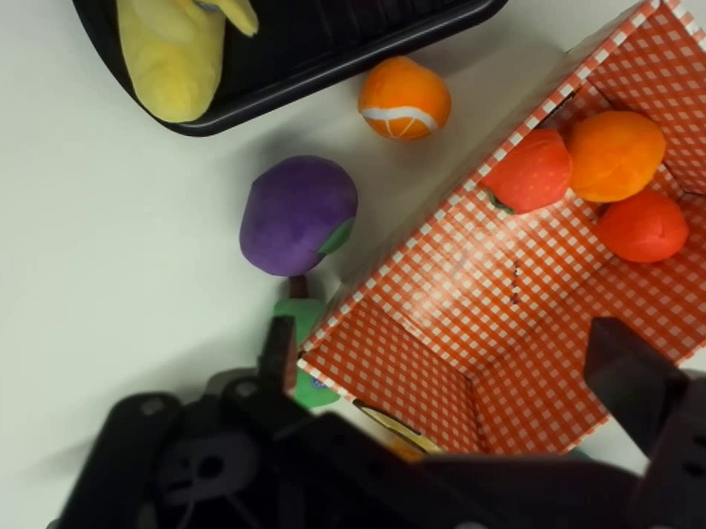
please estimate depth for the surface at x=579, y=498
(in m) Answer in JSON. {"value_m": 0.088}
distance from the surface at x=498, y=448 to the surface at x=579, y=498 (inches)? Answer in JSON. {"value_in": 12.3}
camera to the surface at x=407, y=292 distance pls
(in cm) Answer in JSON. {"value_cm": 40.3}
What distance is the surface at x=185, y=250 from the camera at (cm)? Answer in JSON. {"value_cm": 39.3}
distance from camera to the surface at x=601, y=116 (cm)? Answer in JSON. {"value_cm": 33.4}
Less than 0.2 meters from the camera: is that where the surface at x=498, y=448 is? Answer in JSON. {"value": false}
